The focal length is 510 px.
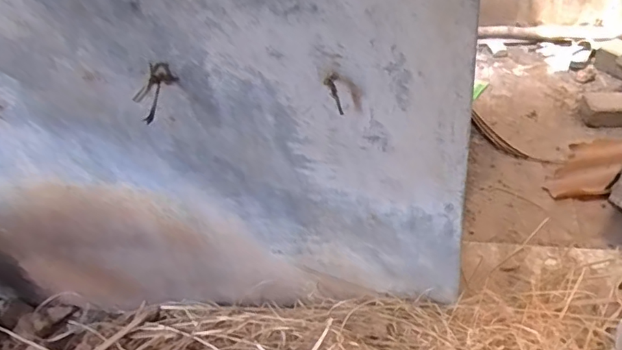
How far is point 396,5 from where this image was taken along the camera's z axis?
0.616 m

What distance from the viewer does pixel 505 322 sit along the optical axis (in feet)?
2.957

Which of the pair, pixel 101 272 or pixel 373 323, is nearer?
pixel 373 323

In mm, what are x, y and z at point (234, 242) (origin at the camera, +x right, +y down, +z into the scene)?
(-136, 126, 984)

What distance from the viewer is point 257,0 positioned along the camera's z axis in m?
0.652

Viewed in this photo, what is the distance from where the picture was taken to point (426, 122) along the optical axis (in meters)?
0.712

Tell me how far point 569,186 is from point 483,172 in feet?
0.746

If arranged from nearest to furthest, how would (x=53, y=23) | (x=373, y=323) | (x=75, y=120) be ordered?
(x=53, y=23), (x=75, y=120), (x=373, y=323)

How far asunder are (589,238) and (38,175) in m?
1.134

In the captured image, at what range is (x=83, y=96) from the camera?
791 mm

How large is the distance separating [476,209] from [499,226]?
0.074 meters

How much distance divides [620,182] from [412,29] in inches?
29.67

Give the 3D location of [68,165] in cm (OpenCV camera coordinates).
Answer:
(-40.3, -1.4, 95.4)

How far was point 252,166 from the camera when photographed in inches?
33.14

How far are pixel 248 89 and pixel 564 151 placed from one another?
0.977m

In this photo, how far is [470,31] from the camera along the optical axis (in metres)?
0.616

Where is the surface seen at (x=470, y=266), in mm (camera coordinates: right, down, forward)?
(340, 194, 1045)

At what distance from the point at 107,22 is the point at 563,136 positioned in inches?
46.16

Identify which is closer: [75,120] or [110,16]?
[110,16]

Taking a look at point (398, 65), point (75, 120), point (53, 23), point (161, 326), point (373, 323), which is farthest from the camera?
point (161, 326)

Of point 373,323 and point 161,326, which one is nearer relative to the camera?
point 373,323

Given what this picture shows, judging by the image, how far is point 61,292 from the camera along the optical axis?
1.205m

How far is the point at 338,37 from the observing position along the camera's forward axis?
66.5 centimetres
